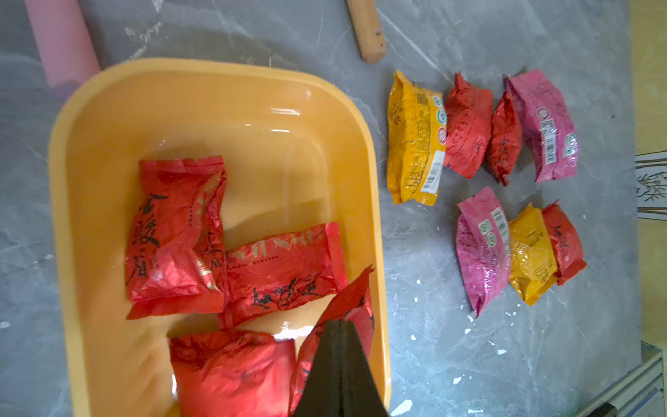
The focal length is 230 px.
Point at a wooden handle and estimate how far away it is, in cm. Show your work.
Location: (364, 16)
Edge pixels: (355, 33), (381, 26)
Size in pixels = √((381 − 355)² + (33 − 26)²) = 27 px
Real size ≈ 2.4 cm
Depth = focal length × real size ÷ size in pixels = 230 × 2.4 ÷ 27 = 20.4 cm
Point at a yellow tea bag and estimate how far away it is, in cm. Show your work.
Location: (415, 112)
Edge pixels: (389, 137), (445, 138)
Size in pixels = √((445 − 389)² + (138 − 137)²) = 56 px
Real size ≈ 5.2 cm
Depth = focal length × real size ÷ size in pixels = 230 × 5.2 ÷ 56 = 21.4 cm
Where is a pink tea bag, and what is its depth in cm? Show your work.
Location: (483, 230)
Edge pixels: (473, 196), (495, 296)
Size in pixels = √((495 − 473)² + (296 − 196)²) = 102 px
Real size ≈ 10.6 cm
Depth = focal length × real size ÷ size in pixels = 230 × 10.6 ÷ 102 = 23.9 cm
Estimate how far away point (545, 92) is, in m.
0.295
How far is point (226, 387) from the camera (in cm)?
14.3
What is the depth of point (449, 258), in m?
0.270
